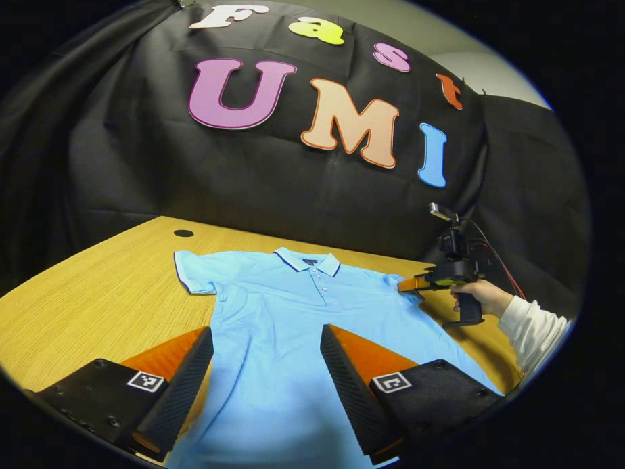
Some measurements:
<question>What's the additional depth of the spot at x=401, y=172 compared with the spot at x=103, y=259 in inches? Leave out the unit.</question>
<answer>17.1</answer>
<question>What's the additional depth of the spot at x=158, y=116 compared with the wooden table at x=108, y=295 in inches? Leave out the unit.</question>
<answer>10.2</answer>
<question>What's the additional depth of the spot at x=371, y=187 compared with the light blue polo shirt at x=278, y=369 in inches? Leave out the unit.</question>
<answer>18.9</answer>
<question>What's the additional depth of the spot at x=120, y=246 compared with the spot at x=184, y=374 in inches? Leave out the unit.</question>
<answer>9.4</answer>
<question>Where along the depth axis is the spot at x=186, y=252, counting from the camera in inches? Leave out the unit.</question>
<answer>14.3</answer>
